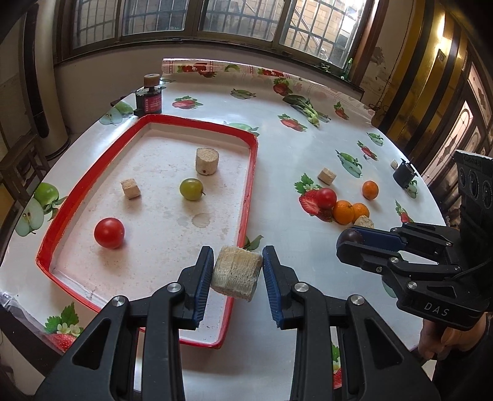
Would carrying the green grape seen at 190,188 to the dark fruit seen at 350,234 move it farther from the camera or closer to the camera? -> Closer.
Is the dark fruit seen at 350,234 on the right-hand or left-hand side of the green grape in this picture? -> Right.
With the gripper camera view in mind, would the green grape be wider than 2.1 in? -> No.
Along the horizontal axis of the image, is the small tan cube-like block seen at 129,185 left or right of the dark fruit seen at 350,234? -> Left.
